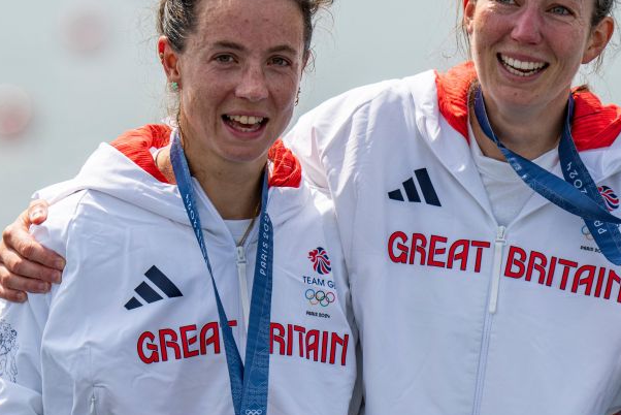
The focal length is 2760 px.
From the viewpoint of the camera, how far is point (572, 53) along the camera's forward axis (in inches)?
262

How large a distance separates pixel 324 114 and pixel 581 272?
88cm

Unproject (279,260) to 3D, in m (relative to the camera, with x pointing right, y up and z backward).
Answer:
(-0.07, -0.12, -6.48)

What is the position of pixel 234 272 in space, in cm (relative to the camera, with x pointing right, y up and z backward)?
(-18, -15, -641)

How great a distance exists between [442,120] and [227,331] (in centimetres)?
104

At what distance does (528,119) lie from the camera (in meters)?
6.83

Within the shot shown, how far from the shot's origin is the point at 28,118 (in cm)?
3334

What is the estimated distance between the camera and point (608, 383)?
6726mm

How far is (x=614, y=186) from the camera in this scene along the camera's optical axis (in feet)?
22.5

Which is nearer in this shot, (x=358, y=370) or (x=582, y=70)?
(x=358, y=370)

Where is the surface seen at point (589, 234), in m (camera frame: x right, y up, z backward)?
(0.68, -0.07, -6.75)

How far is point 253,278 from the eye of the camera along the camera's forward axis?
636 centimetres

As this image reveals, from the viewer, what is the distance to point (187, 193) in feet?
20.7

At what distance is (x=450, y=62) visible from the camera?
794 cm

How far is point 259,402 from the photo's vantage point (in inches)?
243

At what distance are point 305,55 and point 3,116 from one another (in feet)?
88.7

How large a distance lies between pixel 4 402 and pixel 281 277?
29.6 inches

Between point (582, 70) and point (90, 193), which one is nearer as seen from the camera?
point (90, 193)

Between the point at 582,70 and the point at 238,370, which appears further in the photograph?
the point at 582,70

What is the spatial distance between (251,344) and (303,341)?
23cm

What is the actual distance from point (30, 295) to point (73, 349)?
0.67 feet
